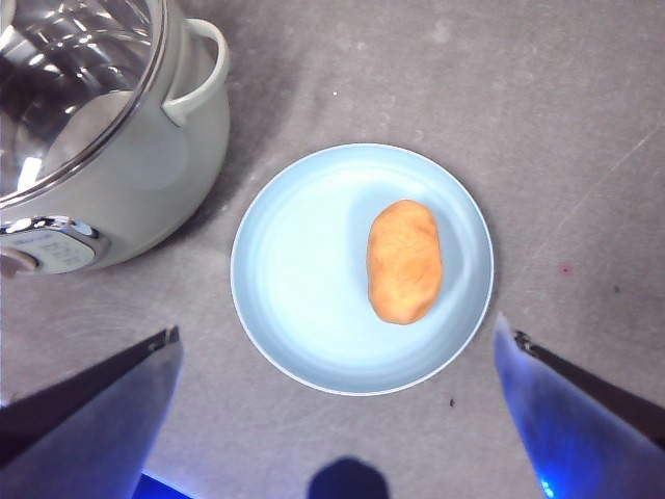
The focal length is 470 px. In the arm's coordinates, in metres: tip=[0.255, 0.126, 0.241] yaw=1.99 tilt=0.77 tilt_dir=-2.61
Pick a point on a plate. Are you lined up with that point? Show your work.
Plate: at (300, 270)
Where the gripper would land if lowered straight down: (370, 401)
Offset right in the image: about -0.055 m
Offset up in the image: about 0.100 m
Image right, in the arm's axes = (cos(yaw), sin(yaw)) = (cos(1.99), sin(1.99)) = (-0.407, 0.913)
Image up, in the arm's axes = (-sin(yaw), cos(yaw)) = (-0.913, -0.407)
Move = offset right * image right + offset up * image up = -0.055 * (-0.407, 0.913) + 0.100 * (-0.913, -0.407) = (-0.069, -0.091) m
Goal = tip + move = (0.255, 0.126) + (-0.069, -0.091) = (0.186, 0.035) m
Distance to move = sqrt((-0.069)^2 + (-0.091)^2) = 0.114 m
Lined up (within 0.02 m)? 0.114 >= 0.02, so no
